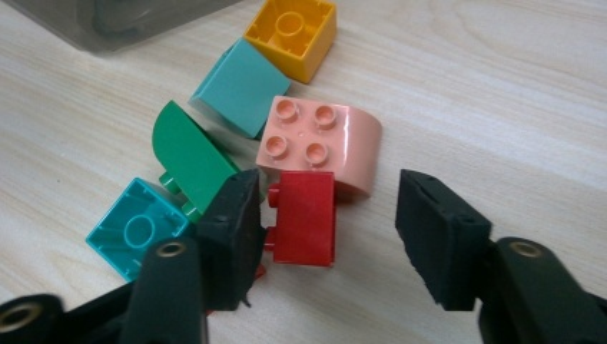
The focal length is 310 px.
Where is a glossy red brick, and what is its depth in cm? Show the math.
Pixel: (305, 218)
Opposite edges: (299, 263), (303, 172)
Size in the image = sqrt((303 - 299)^2 + (263 - 172)^2) = 91 px
Actual size: about 2.7 cm
Distance = focal length * actual size / size in the image = 310 * 2.7 / 91 = 9.2 cm
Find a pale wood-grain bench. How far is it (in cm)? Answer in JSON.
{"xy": [503, 108], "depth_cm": 13.8}
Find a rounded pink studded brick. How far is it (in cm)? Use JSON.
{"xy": [319, 148], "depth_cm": 12.1}
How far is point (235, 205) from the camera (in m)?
0.077
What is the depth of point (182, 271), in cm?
6.0
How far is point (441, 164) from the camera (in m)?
0.135
